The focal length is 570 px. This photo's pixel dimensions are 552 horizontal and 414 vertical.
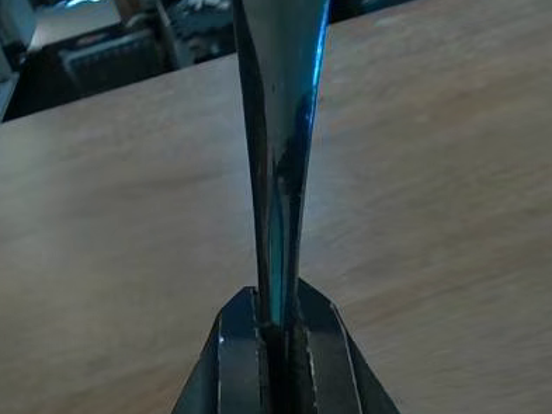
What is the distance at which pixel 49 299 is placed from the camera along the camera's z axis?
0.30 meters

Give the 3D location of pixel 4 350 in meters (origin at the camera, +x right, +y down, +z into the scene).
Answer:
(-0.136, 0.072, 0.277)

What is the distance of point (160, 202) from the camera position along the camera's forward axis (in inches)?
14.37

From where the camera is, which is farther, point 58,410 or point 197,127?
point 197,127

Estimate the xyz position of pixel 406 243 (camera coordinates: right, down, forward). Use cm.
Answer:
(6.2, 1.8, 28.2)

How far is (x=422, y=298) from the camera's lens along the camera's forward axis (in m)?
0.25

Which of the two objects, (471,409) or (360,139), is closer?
(471,409)

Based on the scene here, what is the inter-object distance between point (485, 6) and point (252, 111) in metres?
0.51

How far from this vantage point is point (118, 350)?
262 mm

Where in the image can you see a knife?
(280, 61)

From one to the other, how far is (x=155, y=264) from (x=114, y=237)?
46mm

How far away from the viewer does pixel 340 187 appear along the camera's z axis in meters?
0.34

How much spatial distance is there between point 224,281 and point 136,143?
19.6 cm

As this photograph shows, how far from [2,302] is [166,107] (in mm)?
232

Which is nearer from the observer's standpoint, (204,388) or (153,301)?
(204,388)

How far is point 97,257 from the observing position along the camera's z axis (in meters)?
0.33

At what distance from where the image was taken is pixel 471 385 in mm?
210

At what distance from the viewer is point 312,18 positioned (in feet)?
0.25
